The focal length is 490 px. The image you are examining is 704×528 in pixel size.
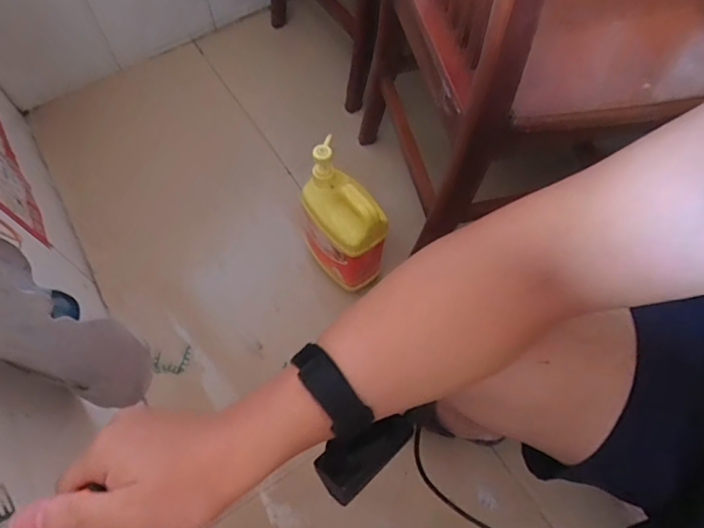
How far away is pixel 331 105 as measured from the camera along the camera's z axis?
1066 millimetres

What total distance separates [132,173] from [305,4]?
0.622 m

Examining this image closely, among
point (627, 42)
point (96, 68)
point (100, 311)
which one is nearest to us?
point (627, 42)

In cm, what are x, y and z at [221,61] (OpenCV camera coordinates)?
(-29.9, -46.3, 109.3)

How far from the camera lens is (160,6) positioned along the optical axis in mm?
1023

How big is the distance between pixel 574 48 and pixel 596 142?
149 millimetres

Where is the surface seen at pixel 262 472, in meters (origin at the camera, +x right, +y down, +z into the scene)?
(-0.053, 0.123, 0.284)

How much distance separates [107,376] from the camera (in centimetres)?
45.7

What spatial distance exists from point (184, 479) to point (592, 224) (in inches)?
10.29

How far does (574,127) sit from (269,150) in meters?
0.618

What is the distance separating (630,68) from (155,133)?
103.5cm

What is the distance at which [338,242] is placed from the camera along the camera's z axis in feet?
2.407

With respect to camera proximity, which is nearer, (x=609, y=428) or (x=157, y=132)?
(x=609, y=428)

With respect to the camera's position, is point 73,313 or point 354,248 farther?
point 354,248

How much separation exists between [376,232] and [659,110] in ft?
1.186

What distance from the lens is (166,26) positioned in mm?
1052

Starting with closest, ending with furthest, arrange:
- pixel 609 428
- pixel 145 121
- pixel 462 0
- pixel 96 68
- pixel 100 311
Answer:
pixel 609 428, pixel 462 0, pixel 100 311, pixel 96 68, pixel 145 121

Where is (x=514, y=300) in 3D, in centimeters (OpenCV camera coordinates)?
(9.7, 2.2, 30.0)

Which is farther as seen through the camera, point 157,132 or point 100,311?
point 157,132

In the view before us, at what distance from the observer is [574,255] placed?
0.273 metres

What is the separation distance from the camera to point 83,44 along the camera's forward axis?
1007 millimetres

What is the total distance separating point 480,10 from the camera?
1.729 feet

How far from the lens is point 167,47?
108.3 cm
